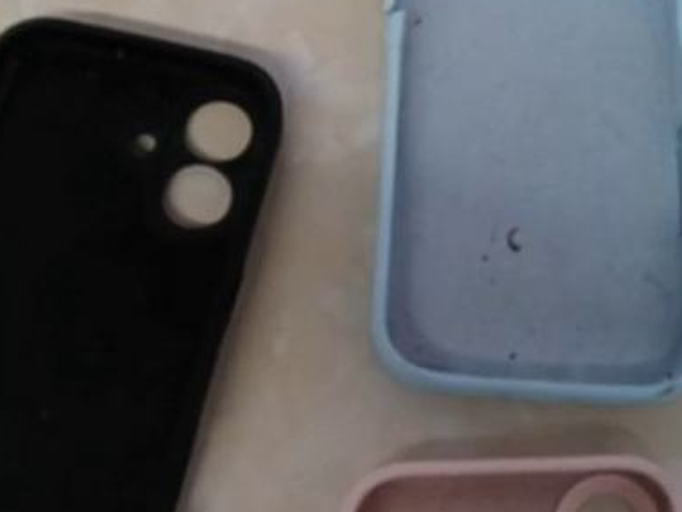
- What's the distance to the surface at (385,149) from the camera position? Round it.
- 21 cm.
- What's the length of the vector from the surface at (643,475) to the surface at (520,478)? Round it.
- 3 cm.
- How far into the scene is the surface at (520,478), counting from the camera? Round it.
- 20 cm.
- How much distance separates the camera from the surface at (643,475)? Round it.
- 19 cm.
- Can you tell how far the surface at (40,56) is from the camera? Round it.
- 22 cm.
